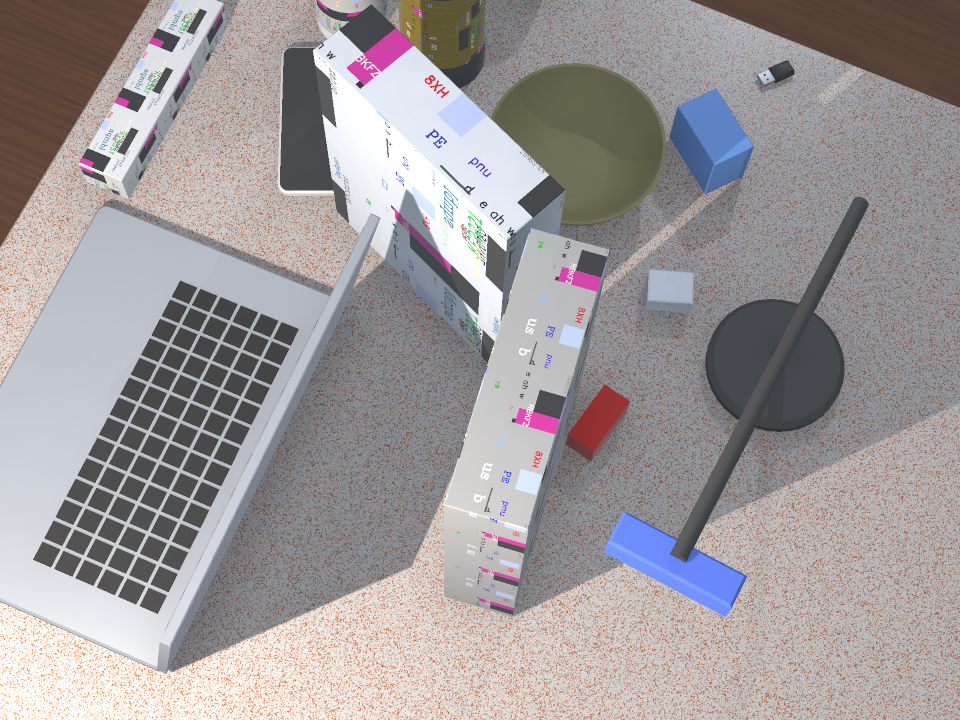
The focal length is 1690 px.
Are the camera and the bowl at (587, 137) separated by more than 0.9m?
=> Yes.
Which is the far one, the USB stick at (776, 73) or the point at (797, 4)? Tell me briefly.
=> The point at (797, 4).
the depth at the point at (247, 14)? Give it in m. Tell me briefly.
=> Somewhere near 1.54m.
What depth would a depth sensor at the camera report for the box at (711, 141)? Give it in m. Answer in a sentence.
=> I'd say 1.43m.
need distance the USB stick at (776, 73) to the box at (711, 141)
Give it in m. Tell me briefly.
=> Just about 0.13m.
What is the depth value of the point at (565, 447)? Give it in m. Tell me briefly.
=> Around 1.40m.
